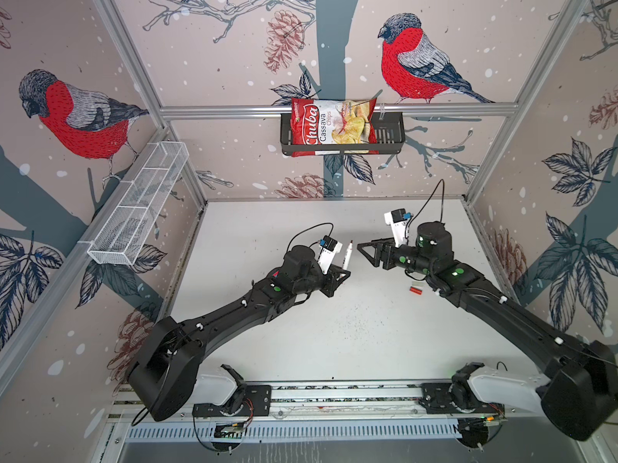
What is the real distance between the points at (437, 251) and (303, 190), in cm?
76.7
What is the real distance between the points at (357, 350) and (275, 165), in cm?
74.6
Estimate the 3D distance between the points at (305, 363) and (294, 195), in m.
0.703
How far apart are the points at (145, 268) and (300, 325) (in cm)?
52.8
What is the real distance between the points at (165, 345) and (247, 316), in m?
0.139
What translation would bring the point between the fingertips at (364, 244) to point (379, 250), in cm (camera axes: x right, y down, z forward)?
2.3, 0.6, -9.3
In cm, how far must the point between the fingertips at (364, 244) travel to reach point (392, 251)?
10.7
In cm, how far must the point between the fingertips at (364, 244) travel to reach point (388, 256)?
11.3
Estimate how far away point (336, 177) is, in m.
1.208
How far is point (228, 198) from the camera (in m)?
1.272
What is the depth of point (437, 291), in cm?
57.7
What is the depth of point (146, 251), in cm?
90.5
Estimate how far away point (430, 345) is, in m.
0.846
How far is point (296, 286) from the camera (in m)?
0.666
